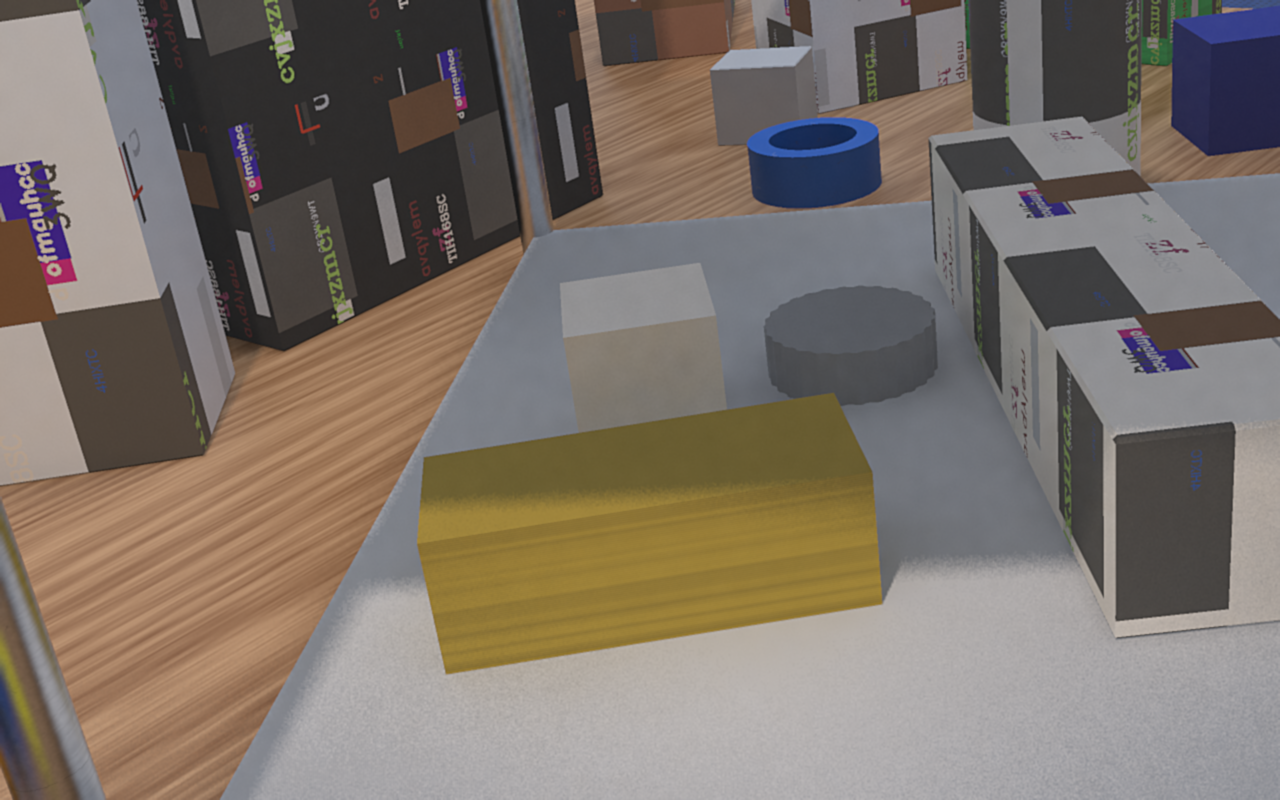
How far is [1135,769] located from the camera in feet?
0.802

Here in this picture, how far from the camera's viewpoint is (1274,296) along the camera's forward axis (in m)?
0.396

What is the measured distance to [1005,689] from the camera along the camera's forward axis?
10.50 inches

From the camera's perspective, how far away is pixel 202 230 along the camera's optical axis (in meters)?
0.494

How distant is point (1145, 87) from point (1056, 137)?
0.826 ft

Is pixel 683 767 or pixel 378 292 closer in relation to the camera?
pixel 683 767

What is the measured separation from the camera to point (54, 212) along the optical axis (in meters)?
0.399

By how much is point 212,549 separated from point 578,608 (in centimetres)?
13.2

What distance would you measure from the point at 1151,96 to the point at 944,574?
382 millimetres

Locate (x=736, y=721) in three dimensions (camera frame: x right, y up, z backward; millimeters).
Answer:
(17, -55, -268)

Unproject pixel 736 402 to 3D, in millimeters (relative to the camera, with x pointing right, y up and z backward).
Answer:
(24, -1, -381)

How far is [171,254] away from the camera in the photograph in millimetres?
428

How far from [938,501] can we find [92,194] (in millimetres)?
227

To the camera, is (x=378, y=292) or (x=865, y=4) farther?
(x=865, y=4)

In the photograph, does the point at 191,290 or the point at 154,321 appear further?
the point at 191,290

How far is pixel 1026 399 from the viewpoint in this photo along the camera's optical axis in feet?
1.081

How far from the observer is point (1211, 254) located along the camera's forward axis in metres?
0.323
